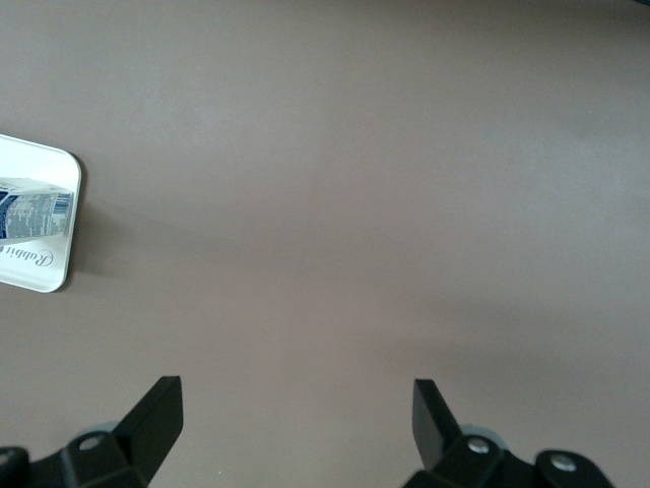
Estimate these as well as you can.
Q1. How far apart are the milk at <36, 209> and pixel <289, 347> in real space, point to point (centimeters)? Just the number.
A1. 40.5

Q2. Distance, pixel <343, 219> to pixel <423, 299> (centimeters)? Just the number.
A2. 16.8

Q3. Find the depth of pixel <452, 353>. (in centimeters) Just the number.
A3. 59.7

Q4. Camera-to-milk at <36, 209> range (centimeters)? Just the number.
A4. 53.2

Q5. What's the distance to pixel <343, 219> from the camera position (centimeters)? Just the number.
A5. 57.4

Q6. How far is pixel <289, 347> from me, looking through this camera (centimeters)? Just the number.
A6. 60.8

